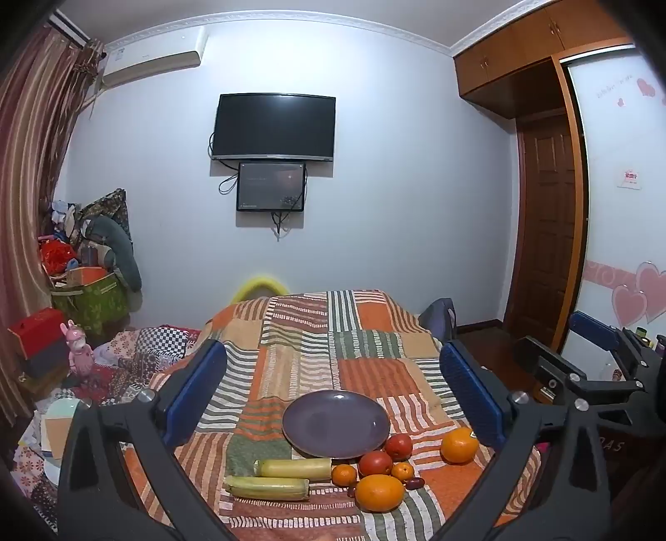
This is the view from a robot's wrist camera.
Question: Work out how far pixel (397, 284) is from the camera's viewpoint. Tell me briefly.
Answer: Looks like 1.76 m.

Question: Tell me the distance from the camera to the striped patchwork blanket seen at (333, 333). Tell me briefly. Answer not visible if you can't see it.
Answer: Around 0.76 m.

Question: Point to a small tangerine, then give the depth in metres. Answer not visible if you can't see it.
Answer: (344, 474), 0.27 m

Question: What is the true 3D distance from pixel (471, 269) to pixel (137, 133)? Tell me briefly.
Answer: Roughly 2.70 m.

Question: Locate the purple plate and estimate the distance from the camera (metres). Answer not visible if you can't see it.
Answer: (333, 424), 0.41 m

